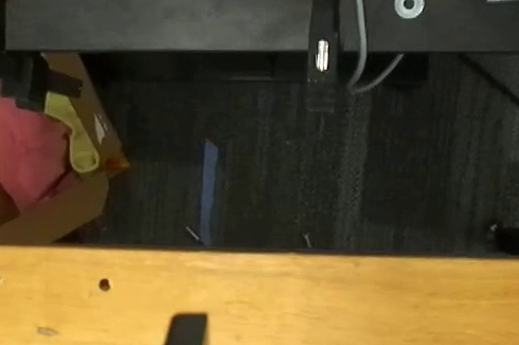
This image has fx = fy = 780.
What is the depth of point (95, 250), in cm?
54.0
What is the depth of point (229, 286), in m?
0.536
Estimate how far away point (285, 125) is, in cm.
143.1
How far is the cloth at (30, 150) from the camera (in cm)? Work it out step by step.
Actual size: about 18.5 cm
Edge pixels: (3, 98), (52, 192)
Size in the image = sqrt((52 - 3)^2 + (192 - 98)^2) = 106 px
Depth = focal length * actual size / size in the image = 780 * 18.5 / 106 = 136.1 cm
